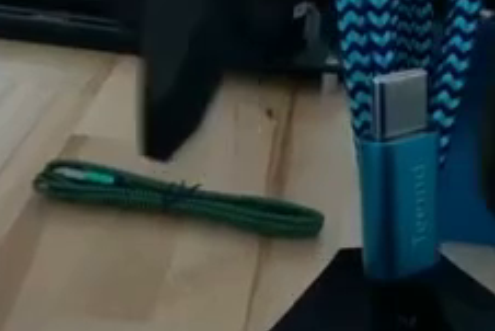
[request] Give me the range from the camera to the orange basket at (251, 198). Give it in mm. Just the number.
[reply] Not in frame.
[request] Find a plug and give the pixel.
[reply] (399, 165)
